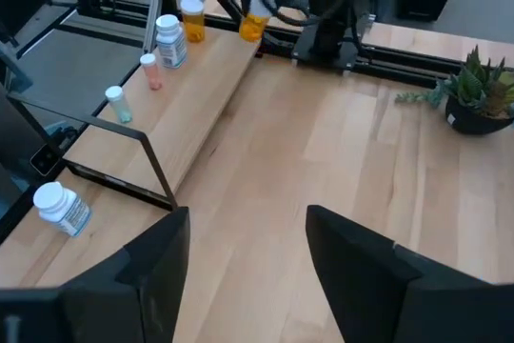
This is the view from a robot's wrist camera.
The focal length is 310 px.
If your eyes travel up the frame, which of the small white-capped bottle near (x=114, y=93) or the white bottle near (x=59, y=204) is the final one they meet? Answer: the small white-capped bottle
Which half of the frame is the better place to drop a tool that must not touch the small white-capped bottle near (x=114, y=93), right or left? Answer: right
